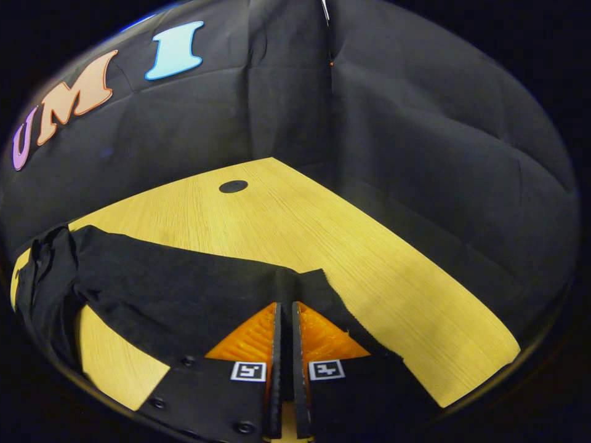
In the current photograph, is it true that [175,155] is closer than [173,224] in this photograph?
No

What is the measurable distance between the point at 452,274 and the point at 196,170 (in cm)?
88.0

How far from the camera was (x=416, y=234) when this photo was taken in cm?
60.2

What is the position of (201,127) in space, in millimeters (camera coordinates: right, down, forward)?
(-239, -290, 444)

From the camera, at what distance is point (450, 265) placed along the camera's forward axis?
517 mm

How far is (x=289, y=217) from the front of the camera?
0.827ft

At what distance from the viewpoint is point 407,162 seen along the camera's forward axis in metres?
0.535

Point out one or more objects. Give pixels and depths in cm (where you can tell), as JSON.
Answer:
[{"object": "light yellow wooden tabletop", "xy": [324, 234], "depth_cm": 22.5}, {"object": "sleeve", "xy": [170, 295]}]

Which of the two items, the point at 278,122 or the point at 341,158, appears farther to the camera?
the point at 341,158

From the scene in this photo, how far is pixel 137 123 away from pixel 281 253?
54.5 centimetres

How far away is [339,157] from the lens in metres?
0.707

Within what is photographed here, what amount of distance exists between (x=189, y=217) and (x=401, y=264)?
0.276 meters

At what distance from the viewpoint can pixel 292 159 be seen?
0.622m

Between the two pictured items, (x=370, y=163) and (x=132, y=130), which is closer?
(x=132, y=130)

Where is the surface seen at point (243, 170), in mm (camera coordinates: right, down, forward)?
(-110, -129, 420)

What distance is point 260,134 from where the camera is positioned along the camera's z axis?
52.6 cm

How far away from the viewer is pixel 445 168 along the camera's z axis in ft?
1.462

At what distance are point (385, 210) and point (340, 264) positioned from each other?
562 mm
